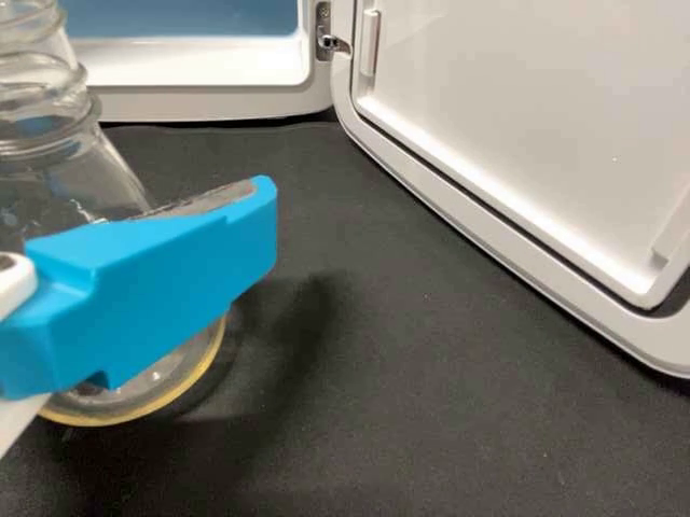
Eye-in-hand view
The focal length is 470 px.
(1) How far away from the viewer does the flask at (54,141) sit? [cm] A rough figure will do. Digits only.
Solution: 12
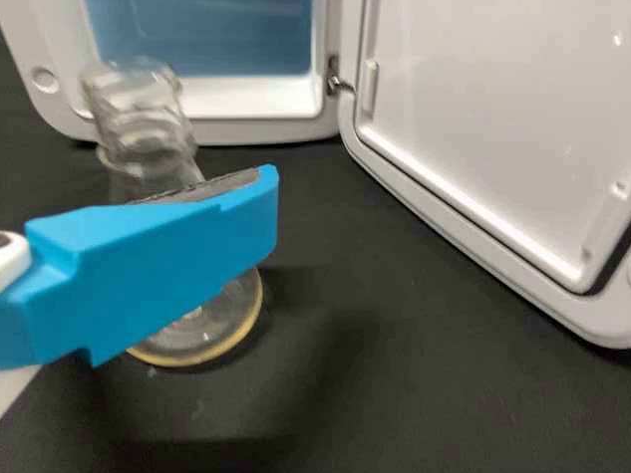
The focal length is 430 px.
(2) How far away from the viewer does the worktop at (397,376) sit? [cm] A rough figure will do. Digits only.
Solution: 22
